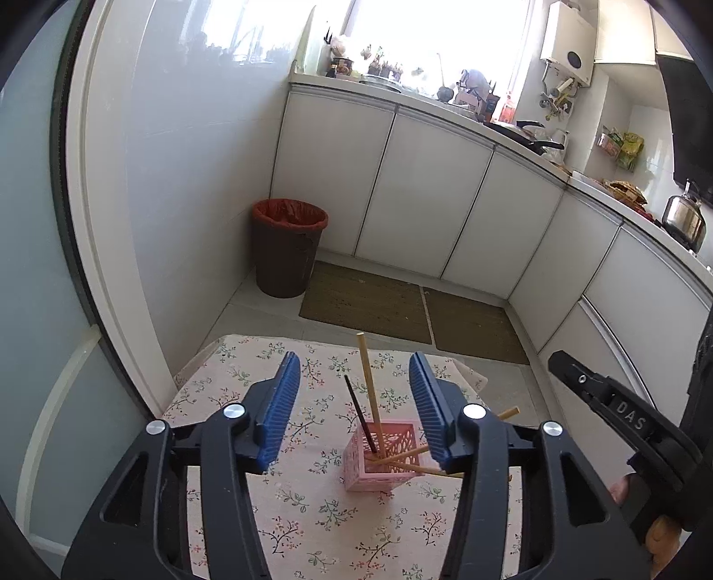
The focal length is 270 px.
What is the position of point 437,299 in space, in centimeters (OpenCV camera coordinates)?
(36.9, 3.2, 123.0)

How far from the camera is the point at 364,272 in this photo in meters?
1.24

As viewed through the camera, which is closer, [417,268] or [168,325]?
[168,325]

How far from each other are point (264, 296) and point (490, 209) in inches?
37.56

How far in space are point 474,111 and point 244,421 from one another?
5.181 ft

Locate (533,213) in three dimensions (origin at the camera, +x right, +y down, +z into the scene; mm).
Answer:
(765, -339, 980)

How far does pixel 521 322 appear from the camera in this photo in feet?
3.65

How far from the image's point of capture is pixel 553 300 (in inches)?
35.84

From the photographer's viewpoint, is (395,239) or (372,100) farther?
(395,239)

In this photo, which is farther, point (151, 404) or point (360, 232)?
point (360, 232)

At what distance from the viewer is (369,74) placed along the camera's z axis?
1.15 m

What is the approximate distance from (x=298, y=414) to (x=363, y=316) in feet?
2.13

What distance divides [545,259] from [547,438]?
1.23m

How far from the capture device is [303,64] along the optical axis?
727 mm

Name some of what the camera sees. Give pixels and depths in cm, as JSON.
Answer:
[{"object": "floral-cloth table", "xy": [312, 513], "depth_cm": 26.6}]

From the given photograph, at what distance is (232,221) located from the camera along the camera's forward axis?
0.75 metres

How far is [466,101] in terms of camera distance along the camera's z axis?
1129 millimetres

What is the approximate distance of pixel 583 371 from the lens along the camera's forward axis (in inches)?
5.10
